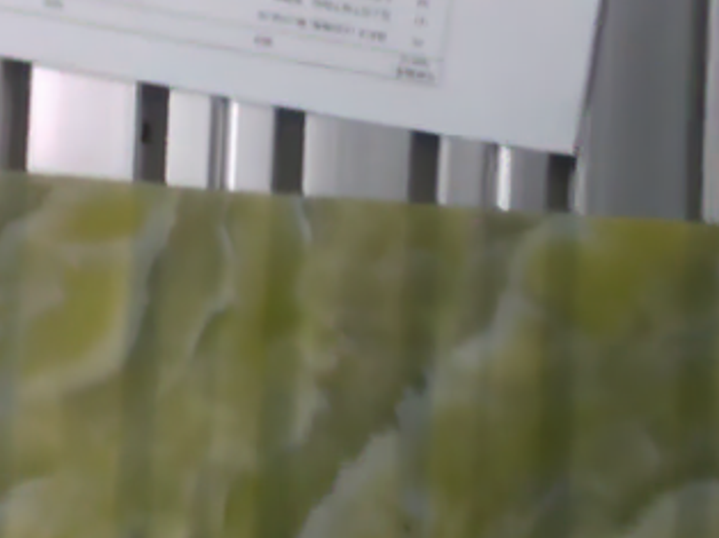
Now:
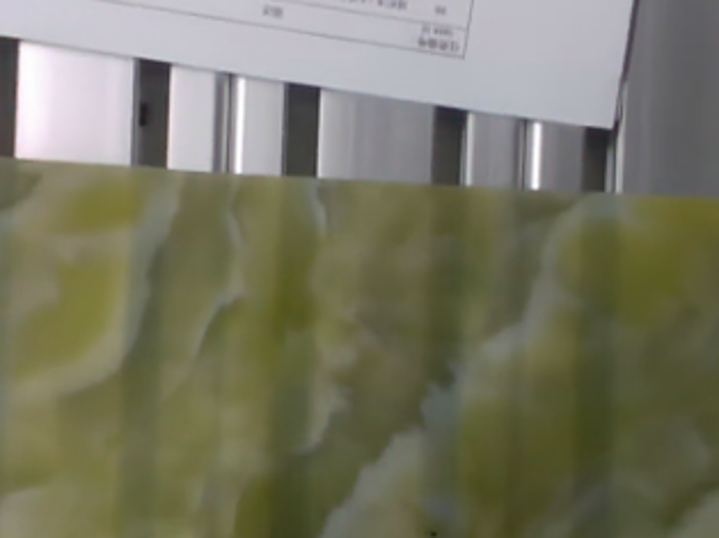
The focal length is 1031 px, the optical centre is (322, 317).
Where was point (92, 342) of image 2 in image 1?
[94, 343]
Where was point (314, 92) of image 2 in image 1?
[301, 116]
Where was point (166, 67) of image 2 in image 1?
[165, 91]
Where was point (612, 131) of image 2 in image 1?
[573, 156]
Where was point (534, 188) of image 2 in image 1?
[502, 208]
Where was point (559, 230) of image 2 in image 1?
[525, 247]
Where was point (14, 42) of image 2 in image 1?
[28, 65]
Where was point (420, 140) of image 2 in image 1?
[397, 162]
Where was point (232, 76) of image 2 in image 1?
[226, 100]
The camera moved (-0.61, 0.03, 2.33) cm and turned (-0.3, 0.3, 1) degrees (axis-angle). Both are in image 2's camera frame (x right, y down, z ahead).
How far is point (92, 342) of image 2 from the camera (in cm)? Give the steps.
Same point in image 1: (94, 343)
Lens distortion: small
With the camera's turn undone = (94, 343) rotated by (0.3, -0.3, -1) degrees = (89, 342)
Shift in x = 89 - 92 = -3 px, too small to triangulate
Depth ≈ 27.1 cm
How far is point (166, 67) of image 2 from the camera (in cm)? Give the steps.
Same point in image 1: (165, 91)
Lens distortion: small
With the camera's turn undone = (165, 91) rotated by (0.3, -0.3, -1) degrees = (155, 88)
Shift in y = 88 - 67 = 21 px
Pixels from centre = 88 - 317 = -229 px
Depth = (focal length · move down - pixels from centre · move ahead) / shift = (1031 · 0.03 - (-229) · 2.33) / 21 = (30.93 - (-533.57)) / 21 = 564.5 / 21 = 26.9 cm
